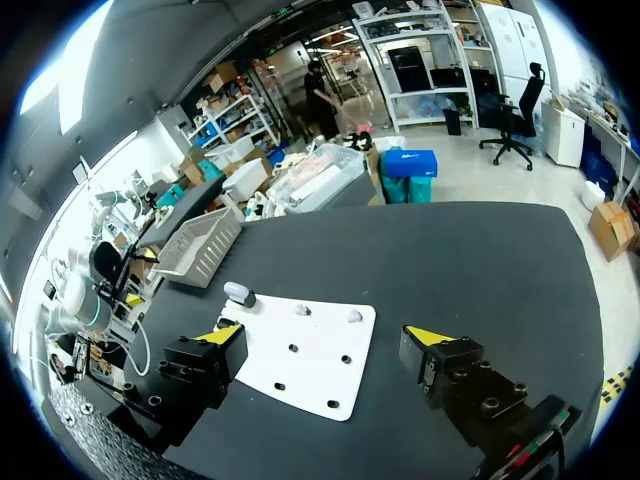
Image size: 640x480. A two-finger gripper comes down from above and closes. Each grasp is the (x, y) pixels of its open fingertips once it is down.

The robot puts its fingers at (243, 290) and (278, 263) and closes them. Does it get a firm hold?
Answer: No

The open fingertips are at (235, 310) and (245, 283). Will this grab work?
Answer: Yes

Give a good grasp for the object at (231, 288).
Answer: [[237, 308], [246, 285]]

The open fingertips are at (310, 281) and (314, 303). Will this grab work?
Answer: No

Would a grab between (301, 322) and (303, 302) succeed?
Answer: Yes

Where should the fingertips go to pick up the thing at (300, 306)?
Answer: [[294, 316], [314, 308]]

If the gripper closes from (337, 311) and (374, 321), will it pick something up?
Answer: Yes

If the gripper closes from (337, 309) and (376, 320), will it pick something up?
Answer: Yes

